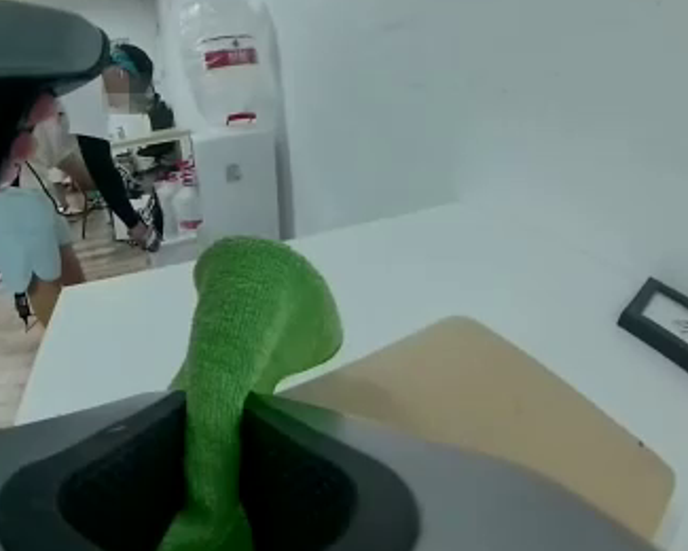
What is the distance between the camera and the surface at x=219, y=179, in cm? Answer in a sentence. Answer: It's about 101.4 cm away.
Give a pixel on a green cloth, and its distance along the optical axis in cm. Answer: x=252, y=308, 10.3 cm
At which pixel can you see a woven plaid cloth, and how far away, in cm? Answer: I can't find the woven plaid cloth in this picture.
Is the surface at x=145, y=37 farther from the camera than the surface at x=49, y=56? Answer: Yes.
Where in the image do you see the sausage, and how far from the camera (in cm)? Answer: I can't tell, because I don't see any sausage.
